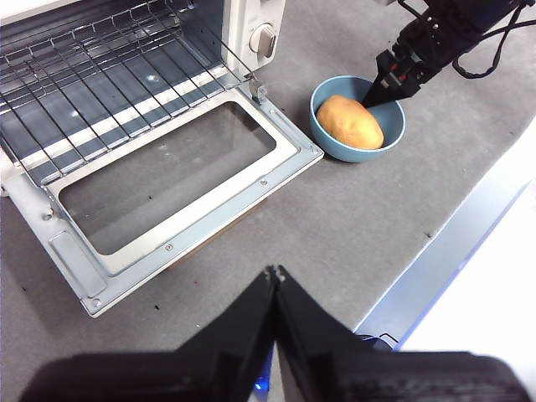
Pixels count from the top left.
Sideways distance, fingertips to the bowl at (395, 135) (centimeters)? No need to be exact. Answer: 15 centimeters right
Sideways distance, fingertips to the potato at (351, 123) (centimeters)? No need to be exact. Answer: 9 centimeters right
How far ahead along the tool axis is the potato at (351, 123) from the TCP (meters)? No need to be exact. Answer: 0.35 meters
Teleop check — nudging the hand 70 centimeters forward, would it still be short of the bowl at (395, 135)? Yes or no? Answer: no
